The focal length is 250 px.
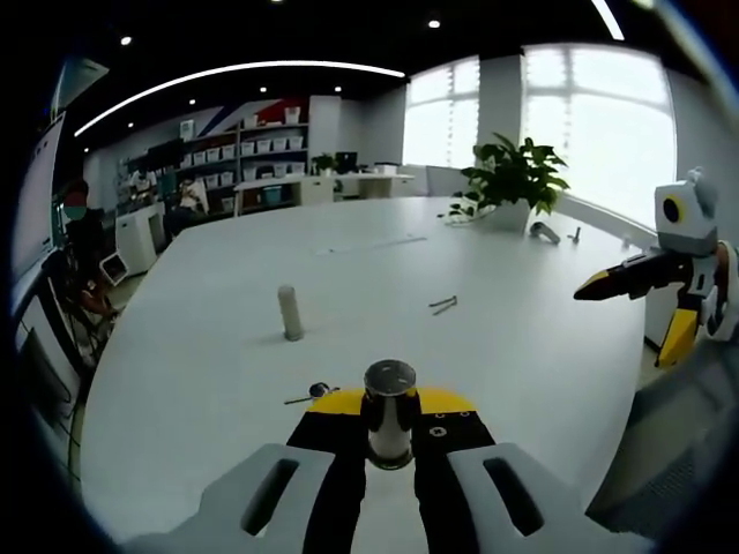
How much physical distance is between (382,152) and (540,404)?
204.87 inches

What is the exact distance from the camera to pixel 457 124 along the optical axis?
2834 mm

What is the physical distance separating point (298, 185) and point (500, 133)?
2.499 metres

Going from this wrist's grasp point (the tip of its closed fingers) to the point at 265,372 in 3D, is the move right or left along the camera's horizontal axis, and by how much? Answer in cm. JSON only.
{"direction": "left", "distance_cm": 13.0}

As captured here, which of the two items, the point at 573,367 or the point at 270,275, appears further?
the point at 270,275

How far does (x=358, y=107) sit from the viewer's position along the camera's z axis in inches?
184.58

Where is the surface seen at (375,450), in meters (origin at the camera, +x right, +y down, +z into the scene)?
(-0.005, 0.080, 0.098)

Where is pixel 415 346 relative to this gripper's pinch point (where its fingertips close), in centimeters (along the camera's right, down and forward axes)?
(3.0, 1.5, 15.8)

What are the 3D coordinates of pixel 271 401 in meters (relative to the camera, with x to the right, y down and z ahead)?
(-0.107, 0.110, 0.192)

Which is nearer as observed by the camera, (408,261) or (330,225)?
(408,261)

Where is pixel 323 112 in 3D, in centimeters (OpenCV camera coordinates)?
(-137.6, -375.9, 433.1)

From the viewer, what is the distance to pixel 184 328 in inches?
10.18

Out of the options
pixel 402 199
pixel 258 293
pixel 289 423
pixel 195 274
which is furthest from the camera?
pixel 402 199

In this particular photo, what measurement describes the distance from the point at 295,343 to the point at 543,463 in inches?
11.29

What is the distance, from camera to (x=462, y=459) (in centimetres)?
5.2

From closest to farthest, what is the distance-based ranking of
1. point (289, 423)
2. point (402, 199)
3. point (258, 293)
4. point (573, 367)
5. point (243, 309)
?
point (289, 423) < point (573, 367) < point (243, 309) < point (258, 293) < point (402, 199)

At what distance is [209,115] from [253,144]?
153.2 centimetres

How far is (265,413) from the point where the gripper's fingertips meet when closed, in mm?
142

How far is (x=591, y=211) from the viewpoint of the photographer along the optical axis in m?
1.604

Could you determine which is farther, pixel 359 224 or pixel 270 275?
pixel 359 224

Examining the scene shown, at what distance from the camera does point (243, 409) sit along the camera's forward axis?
0.581ft

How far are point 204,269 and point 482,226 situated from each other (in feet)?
2.739

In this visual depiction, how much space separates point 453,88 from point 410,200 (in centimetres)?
296.4

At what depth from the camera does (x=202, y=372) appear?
0.666 feet

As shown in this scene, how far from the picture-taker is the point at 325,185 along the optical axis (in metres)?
2.672

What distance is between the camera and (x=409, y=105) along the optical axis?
3558 millimetres

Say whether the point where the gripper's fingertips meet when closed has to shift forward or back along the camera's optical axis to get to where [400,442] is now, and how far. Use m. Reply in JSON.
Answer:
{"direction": "back", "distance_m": 0.020}
